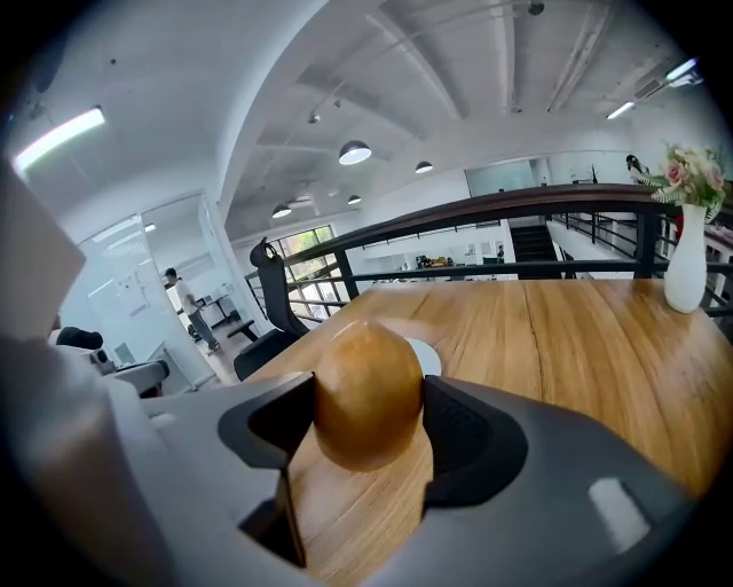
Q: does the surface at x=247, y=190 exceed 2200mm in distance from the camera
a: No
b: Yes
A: b
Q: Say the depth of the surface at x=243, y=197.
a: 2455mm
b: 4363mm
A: b
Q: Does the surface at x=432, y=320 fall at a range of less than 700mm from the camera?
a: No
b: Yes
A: b
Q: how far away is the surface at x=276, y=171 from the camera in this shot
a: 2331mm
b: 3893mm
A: b
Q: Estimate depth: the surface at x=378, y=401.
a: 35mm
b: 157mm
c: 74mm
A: c
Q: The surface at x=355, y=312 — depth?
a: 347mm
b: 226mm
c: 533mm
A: c
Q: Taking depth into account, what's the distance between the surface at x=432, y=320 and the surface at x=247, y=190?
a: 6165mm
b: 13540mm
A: a
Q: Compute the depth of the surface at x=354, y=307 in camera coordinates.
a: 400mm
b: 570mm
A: b
